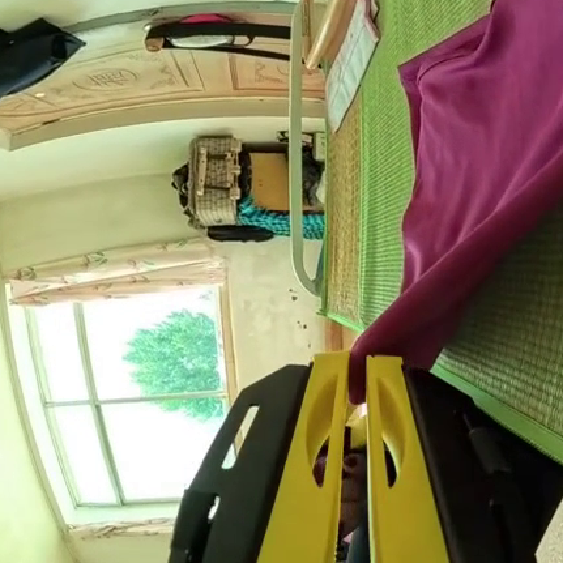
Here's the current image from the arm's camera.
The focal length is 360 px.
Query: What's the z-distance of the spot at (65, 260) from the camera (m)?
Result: 2.95 metres.
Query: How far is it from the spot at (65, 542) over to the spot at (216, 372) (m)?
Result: 2.71 metres.
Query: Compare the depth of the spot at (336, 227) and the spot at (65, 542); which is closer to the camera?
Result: The spot at (336, 227).
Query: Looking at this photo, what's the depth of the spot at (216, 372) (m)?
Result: 3.25 metres.
